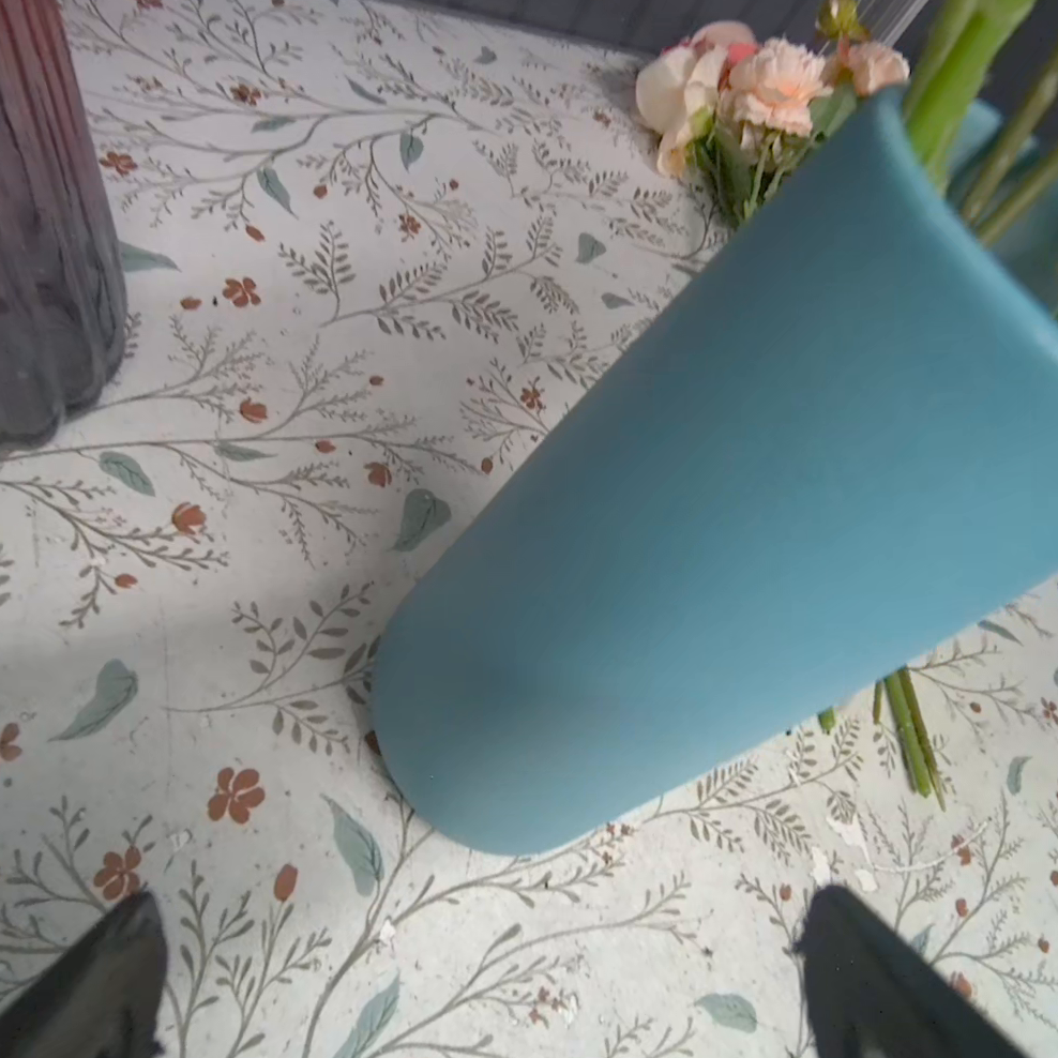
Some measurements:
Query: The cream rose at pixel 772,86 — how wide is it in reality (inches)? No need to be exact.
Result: About 2 inches.
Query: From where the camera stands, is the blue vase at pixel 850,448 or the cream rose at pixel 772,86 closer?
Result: Closer: the blue vase
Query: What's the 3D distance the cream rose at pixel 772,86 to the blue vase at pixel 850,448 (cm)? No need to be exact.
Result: Best guess: 47 centimetres.
